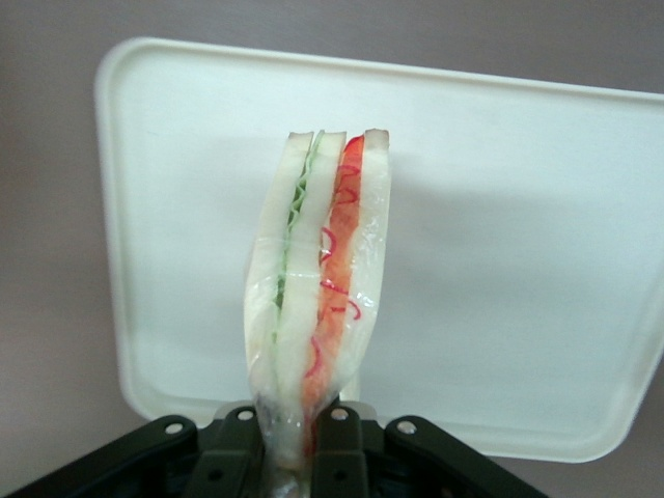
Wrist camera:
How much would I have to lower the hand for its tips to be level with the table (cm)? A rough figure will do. 12 centimeters
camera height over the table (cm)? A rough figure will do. 26 centimeters
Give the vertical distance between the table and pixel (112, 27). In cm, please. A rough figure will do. 0 centimeters
